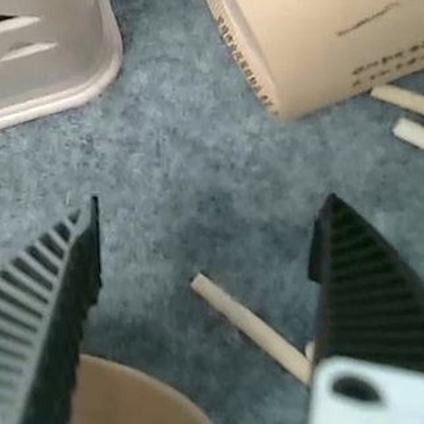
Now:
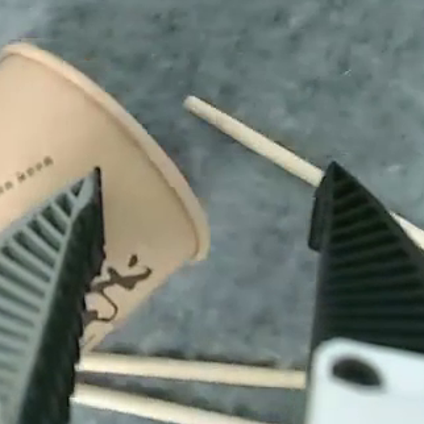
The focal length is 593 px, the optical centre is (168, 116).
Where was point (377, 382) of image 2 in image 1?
on the gripper
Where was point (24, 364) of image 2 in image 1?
on the gripper
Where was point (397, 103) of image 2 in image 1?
out of view
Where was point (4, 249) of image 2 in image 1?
on the gripper
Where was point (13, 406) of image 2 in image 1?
on the gripper
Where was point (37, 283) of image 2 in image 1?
on the gripper
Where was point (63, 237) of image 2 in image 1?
on the gripper
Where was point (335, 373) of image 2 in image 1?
on the gripper
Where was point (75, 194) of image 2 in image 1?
on the gripper
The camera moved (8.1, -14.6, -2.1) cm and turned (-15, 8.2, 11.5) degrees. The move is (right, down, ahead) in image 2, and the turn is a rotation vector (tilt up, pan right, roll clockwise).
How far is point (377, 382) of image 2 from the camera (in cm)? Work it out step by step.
In image 1: it moves with the camera, so can't triangulate
Depth by eye ~ 7.5 cm
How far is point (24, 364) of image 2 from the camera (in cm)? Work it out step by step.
In image 1: it moves with the camera, so can't triangulate
Depth by eye ~ 8.1 cm
